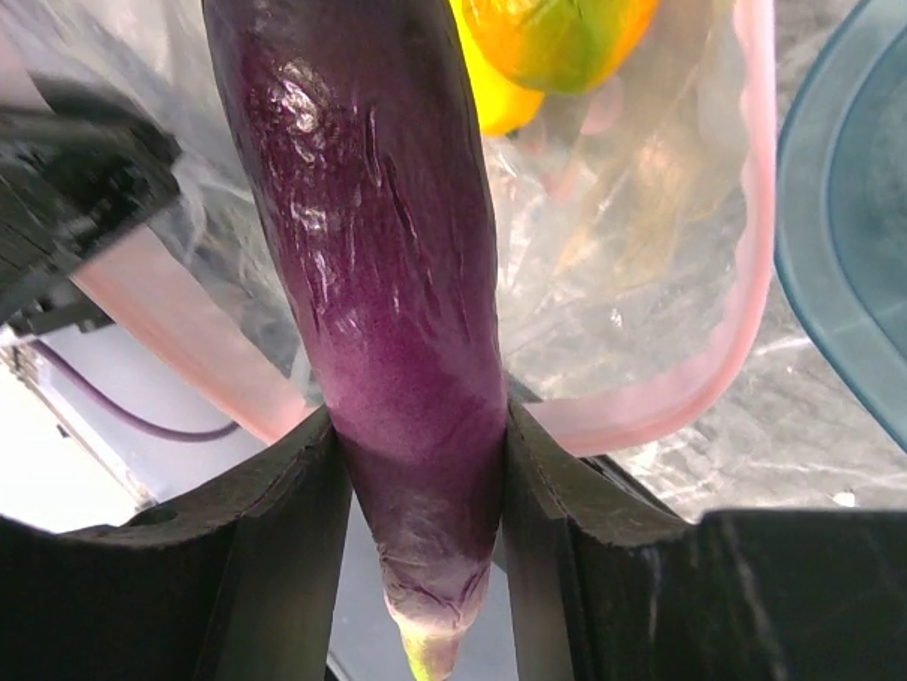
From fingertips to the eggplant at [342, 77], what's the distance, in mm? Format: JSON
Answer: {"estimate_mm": 86}
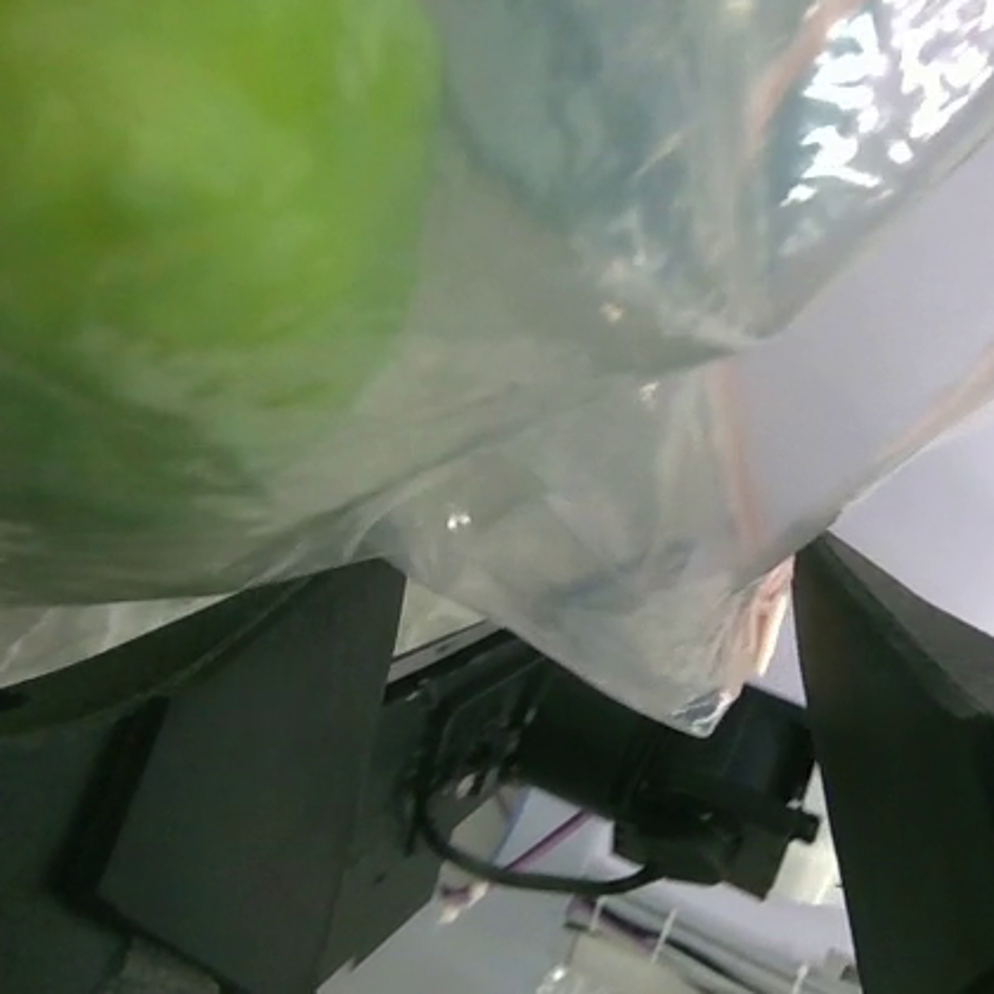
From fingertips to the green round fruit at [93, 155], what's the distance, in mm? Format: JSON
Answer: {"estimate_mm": 100}
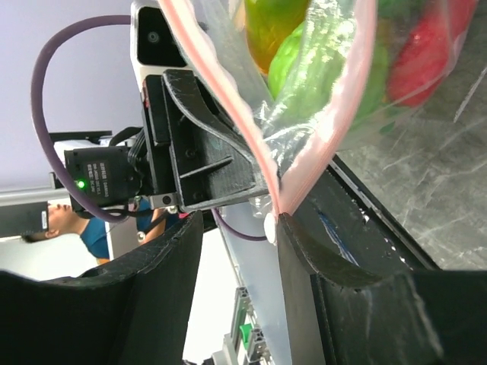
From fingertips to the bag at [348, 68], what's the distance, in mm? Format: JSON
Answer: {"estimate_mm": 84}
